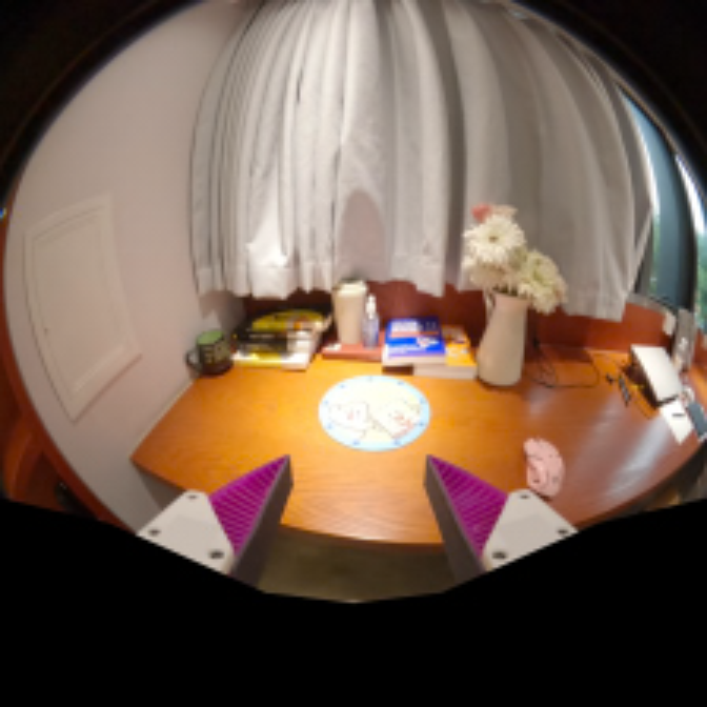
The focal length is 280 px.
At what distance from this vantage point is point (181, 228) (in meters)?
0.523

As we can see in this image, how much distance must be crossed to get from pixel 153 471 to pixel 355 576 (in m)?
0.895

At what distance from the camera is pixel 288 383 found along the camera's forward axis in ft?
2.061

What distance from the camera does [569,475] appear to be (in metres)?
0.335

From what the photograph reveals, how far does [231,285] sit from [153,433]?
0.399 m

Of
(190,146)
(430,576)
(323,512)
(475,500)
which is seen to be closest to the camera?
(475,500)

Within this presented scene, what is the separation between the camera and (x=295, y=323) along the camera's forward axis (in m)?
0.699

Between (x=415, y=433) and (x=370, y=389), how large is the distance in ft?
0.508

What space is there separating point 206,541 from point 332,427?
0.442m

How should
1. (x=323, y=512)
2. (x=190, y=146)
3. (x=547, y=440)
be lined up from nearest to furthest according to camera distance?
(x=323, y=512) < (x=547, y=440) < (x=190, y=146)

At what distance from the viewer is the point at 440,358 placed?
1.952 feet

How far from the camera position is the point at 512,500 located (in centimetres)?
8.9

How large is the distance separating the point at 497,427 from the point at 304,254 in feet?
1.750

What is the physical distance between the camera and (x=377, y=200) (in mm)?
545

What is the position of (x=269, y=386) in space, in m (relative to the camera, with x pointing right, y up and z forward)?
(-0.196, -0.079, 0.620)

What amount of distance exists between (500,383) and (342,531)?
46.5cm

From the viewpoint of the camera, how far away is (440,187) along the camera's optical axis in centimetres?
46.7

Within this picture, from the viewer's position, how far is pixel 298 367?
663mm

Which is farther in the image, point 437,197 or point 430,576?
point 430,576

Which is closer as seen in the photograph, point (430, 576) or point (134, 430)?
point (134, 430)

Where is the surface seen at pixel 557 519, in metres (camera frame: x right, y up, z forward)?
(0.076, -0.062, 0.065)

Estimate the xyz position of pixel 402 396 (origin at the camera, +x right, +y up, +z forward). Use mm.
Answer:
(101, -91, 569)

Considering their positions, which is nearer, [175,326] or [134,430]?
[134,430]
